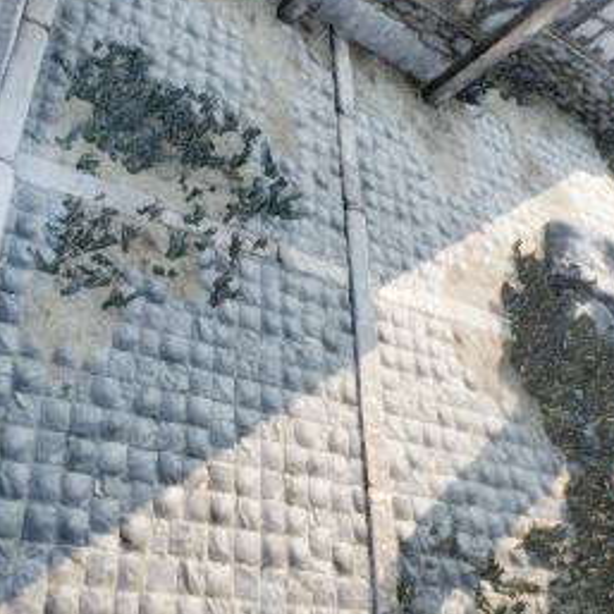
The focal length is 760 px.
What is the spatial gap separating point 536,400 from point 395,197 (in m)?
2.90

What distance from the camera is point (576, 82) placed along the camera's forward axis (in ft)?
42.5

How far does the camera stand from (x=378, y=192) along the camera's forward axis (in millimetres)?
9473

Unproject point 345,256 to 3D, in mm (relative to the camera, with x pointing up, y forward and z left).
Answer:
(622, 8663, -412)

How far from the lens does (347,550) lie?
7.28 m

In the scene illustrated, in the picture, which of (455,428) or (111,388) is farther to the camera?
(455,428)

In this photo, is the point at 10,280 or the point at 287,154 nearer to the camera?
the point at 10,280

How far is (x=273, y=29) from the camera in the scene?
372 inches

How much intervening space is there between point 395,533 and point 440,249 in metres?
3.60

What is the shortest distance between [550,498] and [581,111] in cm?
742

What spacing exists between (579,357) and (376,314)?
3.12m

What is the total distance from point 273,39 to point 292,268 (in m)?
3.27

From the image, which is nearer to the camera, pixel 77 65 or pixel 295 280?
pixel 77 65

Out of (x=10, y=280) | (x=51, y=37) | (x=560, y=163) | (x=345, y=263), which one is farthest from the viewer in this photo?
(x=560, y=163)

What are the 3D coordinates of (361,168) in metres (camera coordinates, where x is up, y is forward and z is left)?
(1.78, 9.45, -0.67)

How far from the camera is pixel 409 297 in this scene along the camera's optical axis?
9054mm

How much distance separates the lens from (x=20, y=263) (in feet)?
20.5

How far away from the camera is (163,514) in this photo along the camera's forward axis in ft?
20.7

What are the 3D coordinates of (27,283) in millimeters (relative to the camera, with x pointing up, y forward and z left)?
(228, 6220, 2299)

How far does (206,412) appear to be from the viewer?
6865mm

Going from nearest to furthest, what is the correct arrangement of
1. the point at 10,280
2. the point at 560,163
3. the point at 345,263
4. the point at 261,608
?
the point at 10,280
the point at 261,608
the point at 345,263
the point at 560,163

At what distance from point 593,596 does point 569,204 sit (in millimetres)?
5843

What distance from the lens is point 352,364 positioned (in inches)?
320
